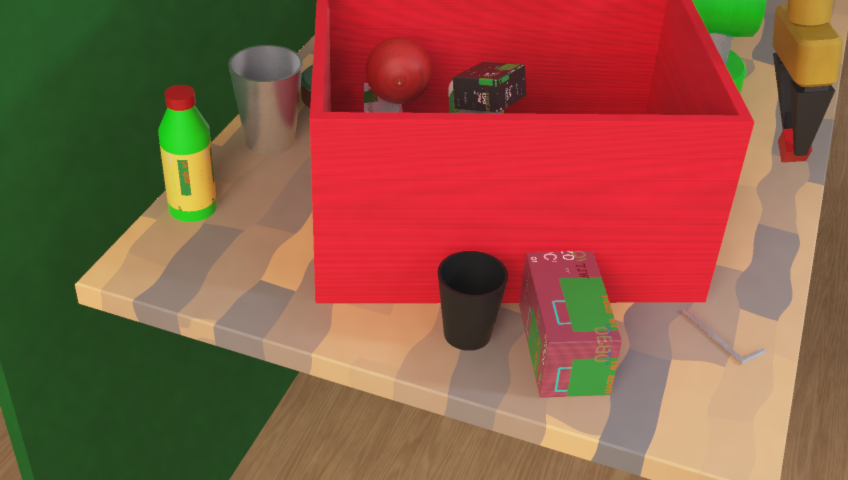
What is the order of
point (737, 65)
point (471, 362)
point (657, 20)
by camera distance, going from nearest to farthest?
point (471, 362) → point (657, 20) → point (737, 65)

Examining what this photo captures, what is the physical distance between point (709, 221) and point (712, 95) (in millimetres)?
124

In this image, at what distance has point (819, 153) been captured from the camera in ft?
4.44

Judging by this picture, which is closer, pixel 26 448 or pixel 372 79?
pixel 372 79

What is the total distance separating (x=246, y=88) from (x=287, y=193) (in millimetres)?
127

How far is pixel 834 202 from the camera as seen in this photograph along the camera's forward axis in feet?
8.95

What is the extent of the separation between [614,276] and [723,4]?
44.6cm

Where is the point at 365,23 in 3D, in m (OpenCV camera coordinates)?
(-0.066, -0.243, 1.231)

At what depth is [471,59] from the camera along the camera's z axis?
126.7cm

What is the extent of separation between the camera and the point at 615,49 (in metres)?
1.27

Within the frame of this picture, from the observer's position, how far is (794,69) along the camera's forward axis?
1.05 meters

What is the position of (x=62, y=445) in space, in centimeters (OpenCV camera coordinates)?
(-46.2, 26.3, 140.5)

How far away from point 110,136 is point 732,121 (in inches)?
29.10

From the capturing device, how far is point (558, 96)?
1304mm

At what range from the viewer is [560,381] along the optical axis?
100.5 cm

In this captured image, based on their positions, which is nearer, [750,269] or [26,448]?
[750,269]

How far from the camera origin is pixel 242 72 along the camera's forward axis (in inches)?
50.76
